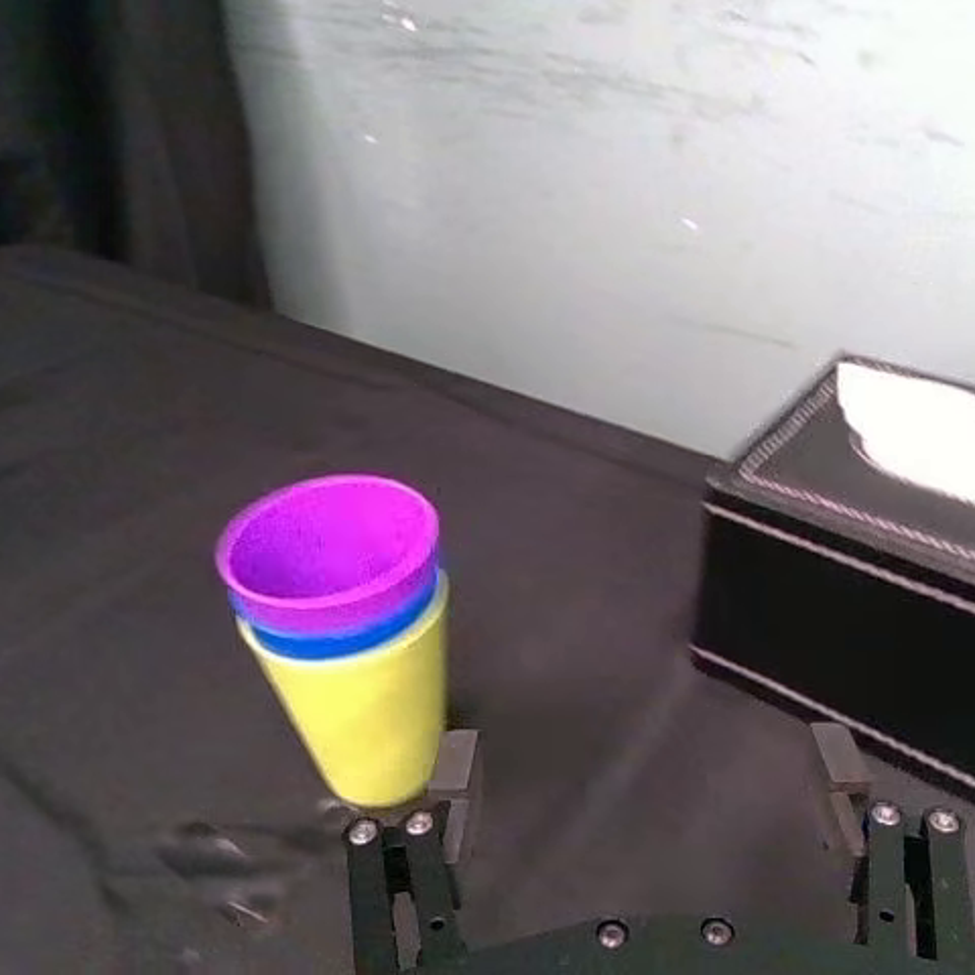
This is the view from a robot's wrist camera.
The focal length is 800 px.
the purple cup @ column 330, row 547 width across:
6 centimeters
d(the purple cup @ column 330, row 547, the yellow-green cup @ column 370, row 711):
6 centimeters
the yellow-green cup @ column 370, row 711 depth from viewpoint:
25 centimeters
